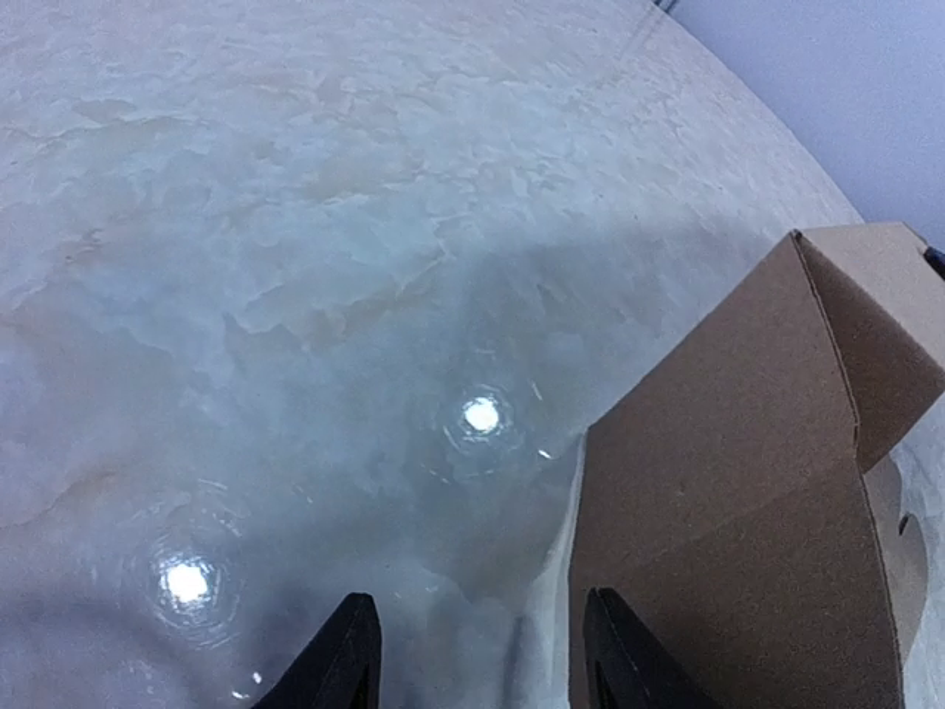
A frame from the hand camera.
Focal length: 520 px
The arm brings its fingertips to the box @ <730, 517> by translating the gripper 0.048 m right, 0.020 m up and 0.003 m forward.
